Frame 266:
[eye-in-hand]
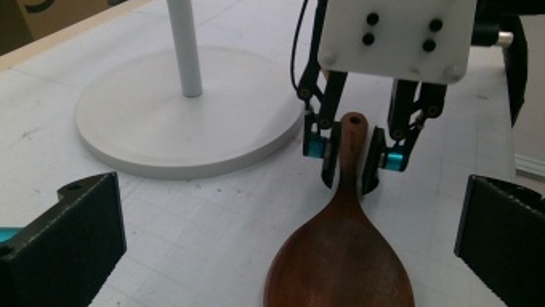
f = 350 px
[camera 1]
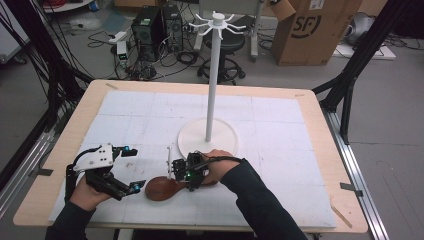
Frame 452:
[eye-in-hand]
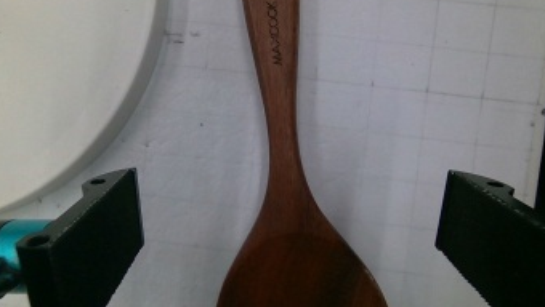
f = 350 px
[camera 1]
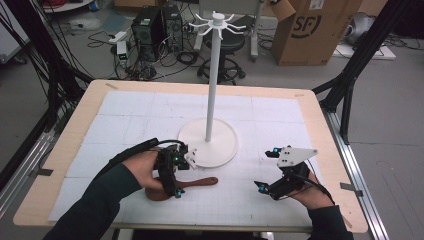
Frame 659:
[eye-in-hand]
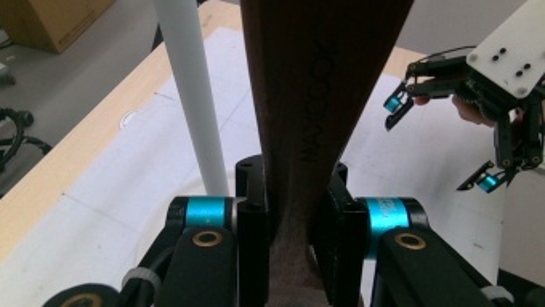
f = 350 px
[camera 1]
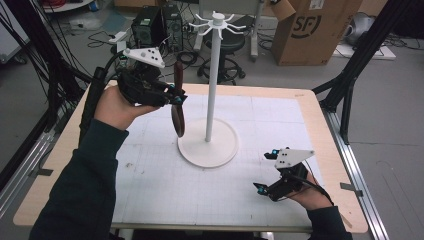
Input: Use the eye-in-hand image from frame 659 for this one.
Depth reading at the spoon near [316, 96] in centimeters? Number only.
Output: 6.1
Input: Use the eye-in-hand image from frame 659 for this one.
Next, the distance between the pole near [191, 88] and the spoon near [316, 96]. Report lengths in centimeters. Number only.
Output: 15.4
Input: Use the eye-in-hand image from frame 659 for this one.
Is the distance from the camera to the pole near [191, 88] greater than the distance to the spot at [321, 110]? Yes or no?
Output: Yes.
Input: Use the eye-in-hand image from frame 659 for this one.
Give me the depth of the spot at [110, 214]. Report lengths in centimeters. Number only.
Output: 41.1
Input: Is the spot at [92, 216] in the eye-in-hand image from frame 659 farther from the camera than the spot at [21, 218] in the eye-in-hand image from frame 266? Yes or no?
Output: Yes.
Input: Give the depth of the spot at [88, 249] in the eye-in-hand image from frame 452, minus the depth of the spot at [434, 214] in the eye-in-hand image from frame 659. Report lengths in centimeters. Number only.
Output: -35.2
